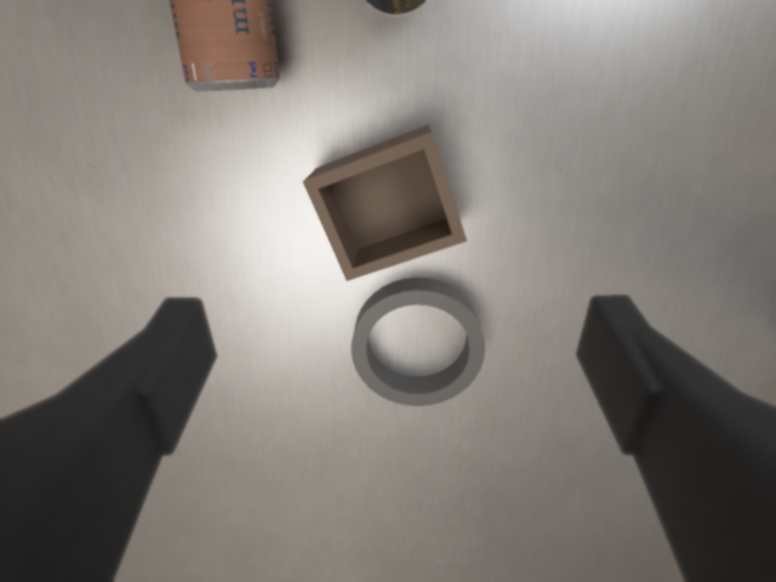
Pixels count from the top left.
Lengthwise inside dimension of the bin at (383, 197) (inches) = 3
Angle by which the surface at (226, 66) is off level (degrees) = 12
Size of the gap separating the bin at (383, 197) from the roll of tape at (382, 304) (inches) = 1
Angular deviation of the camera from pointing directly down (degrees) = 24
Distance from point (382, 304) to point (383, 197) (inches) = 3
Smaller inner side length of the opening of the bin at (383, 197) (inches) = 2
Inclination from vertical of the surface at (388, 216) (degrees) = 90
